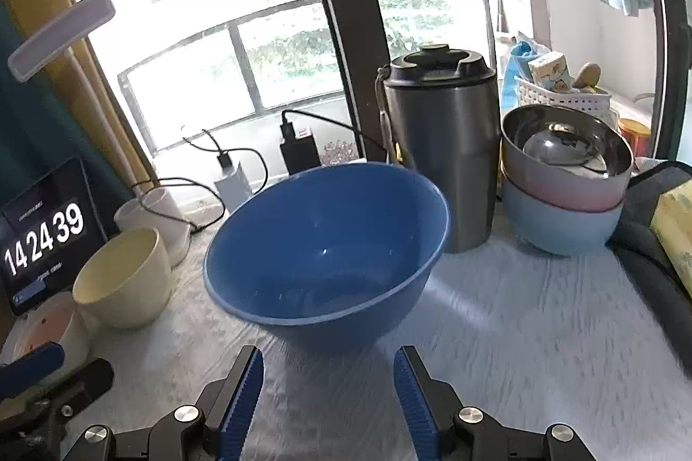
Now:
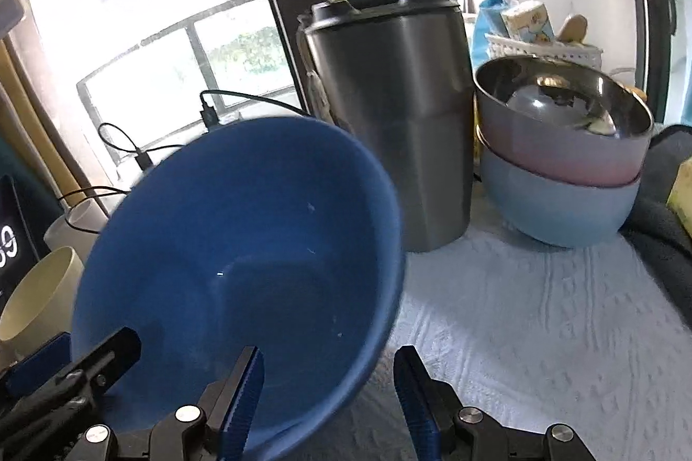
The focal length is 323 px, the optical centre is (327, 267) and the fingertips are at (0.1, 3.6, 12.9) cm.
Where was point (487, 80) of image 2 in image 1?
[511, 126]
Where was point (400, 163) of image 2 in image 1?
[444, 187]
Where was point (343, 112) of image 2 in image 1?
[407, 149]
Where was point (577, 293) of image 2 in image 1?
[568, 289]
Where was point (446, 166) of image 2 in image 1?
[477, 191]
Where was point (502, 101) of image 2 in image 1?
[520, 147]
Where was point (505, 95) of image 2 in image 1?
[524, 137]
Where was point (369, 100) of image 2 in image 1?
[427, 142]
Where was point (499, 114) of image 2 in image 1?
[517, 156]
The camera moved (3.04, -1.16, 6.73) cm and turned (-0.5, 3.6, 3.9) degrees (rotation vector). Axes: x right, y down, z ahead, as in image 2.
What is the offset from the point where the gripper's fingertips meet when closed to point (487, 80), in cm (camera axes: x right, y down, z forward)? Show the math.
Same point in image 1: (511, 126)
Lens distortion: too large to triangulate
Depth ≈ 16.2 cm
Right of the camera ≈ 10.2 cm
Down from the camera ≈ -11.9 cm
Offset = (right, down, depth) - fingertips = (10.2, -11.9, 16.2) - (0.1, 3.6, 12.9) = (10.1, -15.5, 3.3) cm
If I closed now, would that point be between the fingertips? no
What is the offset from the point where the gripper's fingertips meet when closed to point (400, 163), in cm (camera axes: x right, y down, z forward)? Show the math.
Same point in image 1: (444, 187)
Lens distortion: too large to triangulate
Depth ≈ 17.0 cm
Right of the camera ≈ 4.0 cm
Down from the camera ≈ -5.8 cm
Offset = (right, down, depth) - fingertips = (4.0, -5.8, 17.0) - (0.1, 3.6, 12.9) = (3.9, -9.4, 4.1) cm
If I closed now, would that point be between the fingertips? no
